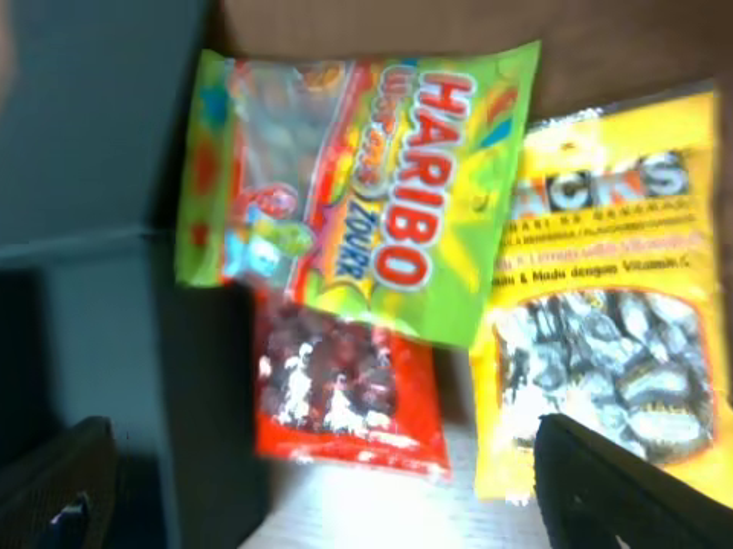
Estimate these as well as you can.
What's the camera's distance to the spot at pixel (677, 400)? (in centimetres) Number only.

21

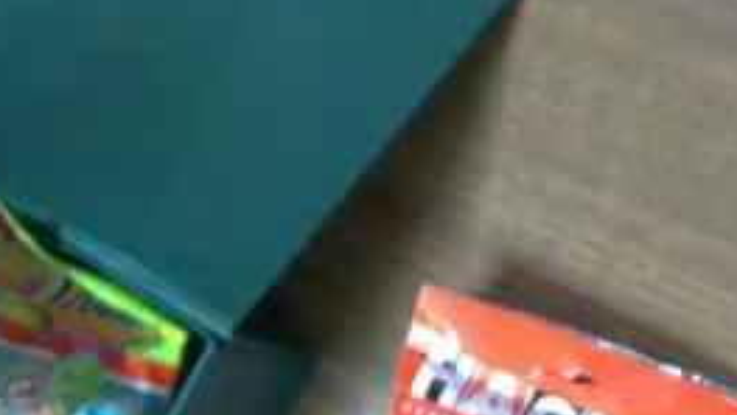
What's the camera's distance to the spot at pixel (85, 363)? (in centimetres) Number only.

32

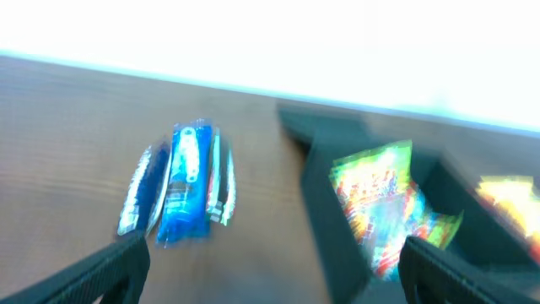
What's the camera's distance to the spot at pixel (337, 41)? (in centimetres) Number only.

61

